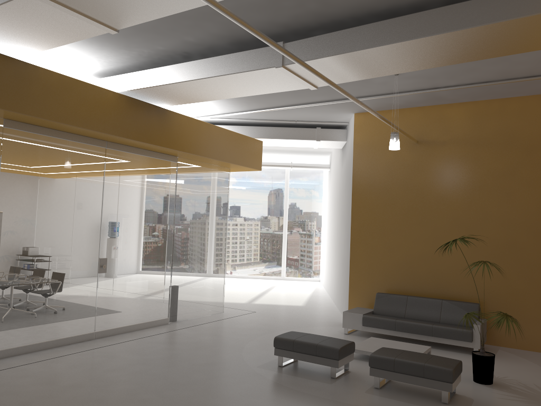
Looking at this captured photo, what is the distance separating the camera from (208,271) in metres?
10.2

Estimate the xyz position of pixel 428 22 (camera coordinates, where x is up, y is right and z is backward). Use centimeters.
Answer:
(194, 170, -506)

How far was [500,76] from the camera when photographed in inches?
294

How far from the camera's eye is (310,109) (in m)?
9.99

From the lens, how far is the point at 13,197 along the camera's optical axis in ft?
21.5

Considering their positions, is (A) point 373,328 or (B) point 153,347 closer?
(B) point 153,347

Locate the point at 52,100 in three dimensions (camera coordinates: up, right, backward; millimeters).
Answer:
(1419, -3024, -6501)

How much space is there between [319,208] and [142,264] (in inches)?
413

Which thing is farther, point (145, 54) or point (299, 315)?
point (299, 315)

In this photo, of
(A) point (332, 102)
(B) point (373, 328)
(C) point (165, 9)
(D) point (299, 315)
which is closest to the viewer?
(C) point (165, 9)

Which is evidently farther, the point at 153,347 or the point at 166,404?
the point at 153,347

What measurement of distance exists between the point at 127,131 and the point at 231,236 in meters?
10.9

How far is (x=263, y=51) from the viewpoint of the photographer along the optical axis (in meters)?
6.18

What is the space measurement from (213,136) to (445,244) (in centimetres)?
499

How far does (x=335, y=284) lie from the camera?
12.5m

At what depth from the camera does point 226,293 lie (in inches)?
538

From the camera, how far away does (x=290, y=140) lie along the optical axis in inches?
453

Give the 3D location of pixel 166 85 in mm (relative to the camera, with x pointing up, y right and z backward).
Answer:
(1788, -1587, -7126)

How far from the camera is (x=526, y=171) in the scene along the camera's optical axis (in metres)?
8.33

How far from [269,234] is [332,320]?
813 centimetres

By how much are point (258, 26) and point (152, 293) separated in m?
5.25

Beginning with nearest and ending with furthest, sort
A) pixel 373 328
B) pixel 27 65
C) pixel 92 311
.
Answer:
pixel 27 65 → pixel 92 311 → pixel 373 328

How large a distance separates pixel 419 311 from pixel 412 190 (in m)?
2.37
